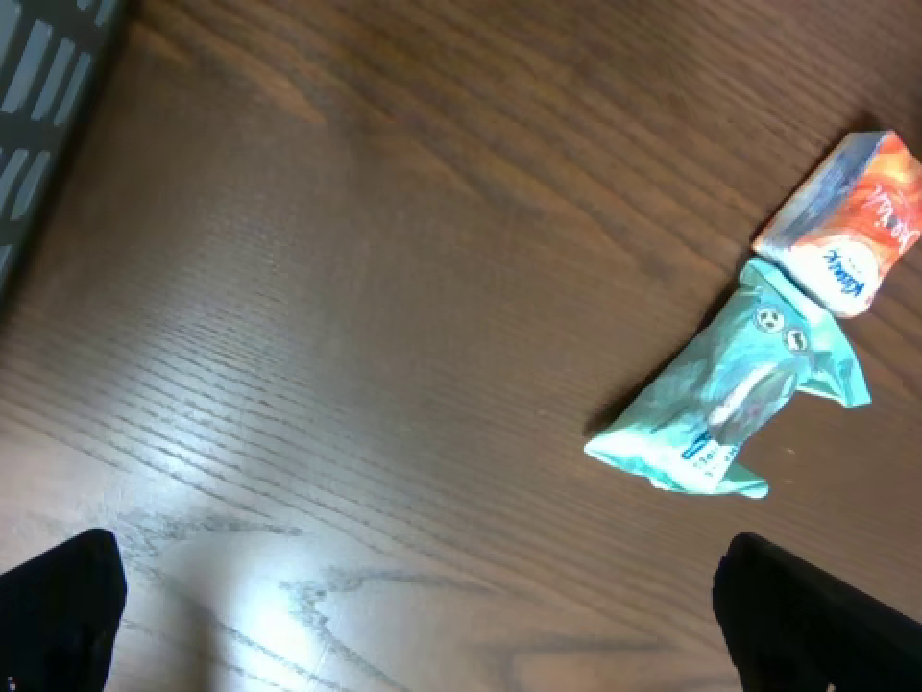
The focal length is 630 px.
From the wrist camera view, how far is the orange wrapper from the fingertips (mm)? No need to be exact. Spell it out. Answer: Two hundred ninety-two millimetres.
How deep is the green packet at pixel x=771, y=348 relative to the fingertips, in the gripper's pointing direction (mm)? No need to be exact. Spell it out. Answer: One hundred eighty-four millimetres.
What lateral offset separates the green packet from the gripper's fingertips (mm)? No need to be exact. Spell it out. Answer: Right by one hundred sixty-two millimetres.
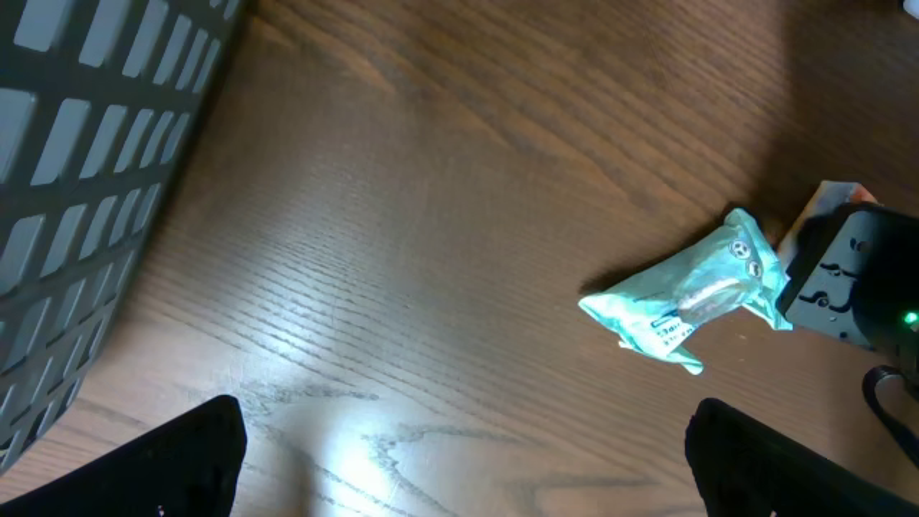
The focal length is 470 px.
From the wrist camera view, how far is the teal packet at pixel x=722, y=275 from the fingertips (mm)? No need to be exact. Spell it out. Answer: Two hundred forty-six millimetres.
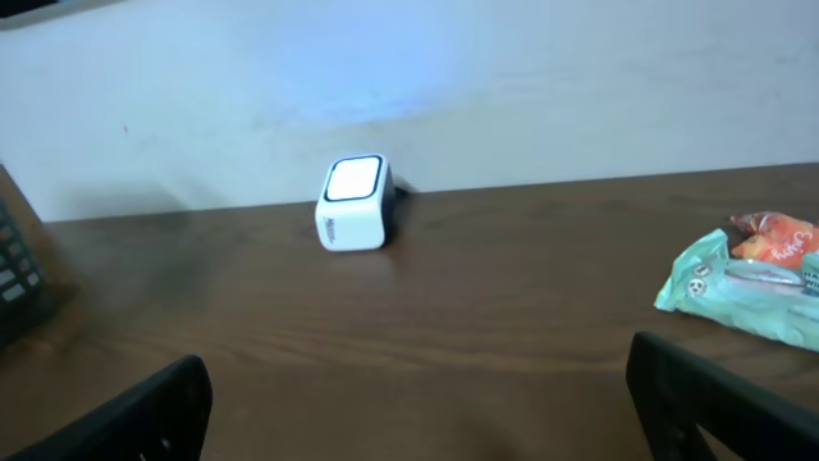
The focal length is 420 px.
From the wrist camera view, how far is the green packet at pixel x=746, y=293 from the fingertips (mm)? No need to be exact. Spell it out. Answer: Three hundred twenty-seven millimetres.
